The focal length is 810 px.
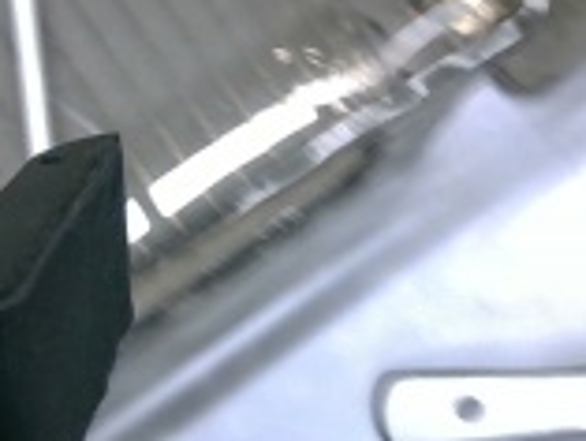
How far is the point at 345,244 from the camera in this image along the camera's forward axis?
208 mm

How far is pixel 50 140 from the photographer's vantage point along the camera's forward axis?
0.205 metres

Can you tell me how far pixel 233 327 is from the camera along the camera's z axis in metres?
0.200

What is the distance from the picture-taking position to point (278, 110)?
21.4 cm

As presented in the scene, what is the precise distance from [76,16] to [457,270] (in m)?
0.121

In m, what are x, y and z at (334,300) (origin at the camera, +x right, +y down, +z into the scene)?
(0.010, 0.019, 0.204)

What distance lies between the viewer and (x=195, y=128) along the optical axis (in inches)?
8.27

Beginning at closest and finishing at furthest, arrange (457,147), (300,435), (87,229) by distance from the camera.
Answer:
(87,229), (300,435), (457,147)

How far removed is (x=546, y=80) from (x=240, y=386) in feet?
0.370

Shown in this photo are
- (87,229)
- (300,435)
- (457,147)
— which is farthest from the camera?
(457,147)

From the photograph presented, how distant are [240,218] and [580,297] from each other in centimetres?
9.0

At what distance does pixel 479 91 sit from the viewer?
0.222 metres

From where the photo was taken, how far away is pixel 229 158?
0.209 m

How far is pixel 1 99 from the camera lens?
20.6 centimetres

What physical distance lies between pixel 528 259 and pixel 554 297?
0.037 feet

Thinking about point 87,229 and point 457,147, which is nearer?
point 87,229

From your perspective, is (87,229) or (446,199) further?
(446,199)

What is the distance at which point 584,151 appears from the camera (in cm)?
22.1

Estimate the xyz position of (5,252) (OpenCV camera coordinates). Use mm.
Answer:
(-26, 3, 74)

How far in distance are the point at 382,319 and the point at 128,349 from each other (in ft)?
0.203

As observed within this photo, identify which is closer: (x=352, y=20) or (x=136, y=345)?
(x=136, y=345)

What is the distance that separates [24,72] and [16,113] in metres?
0.011

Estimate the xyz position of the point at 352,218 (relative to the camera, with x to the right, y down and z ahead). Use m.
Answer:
(0.015, -0.001, 0.210)
